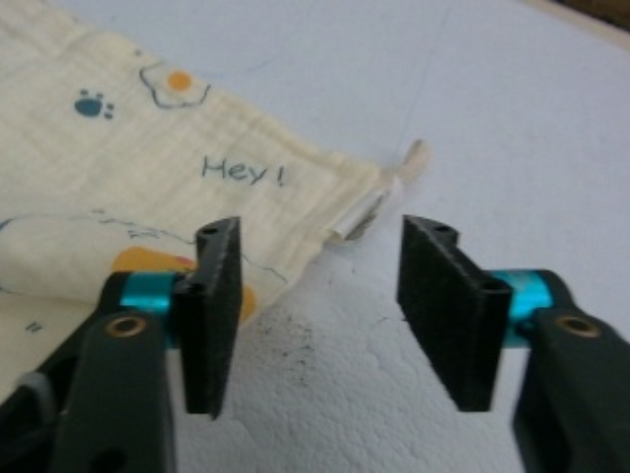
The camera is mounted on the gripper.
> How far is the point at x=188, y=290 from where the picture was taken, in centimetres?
7.2
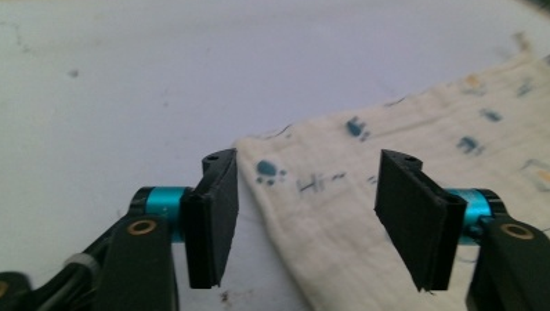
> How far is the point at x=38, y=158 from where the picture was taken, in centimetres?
14.0
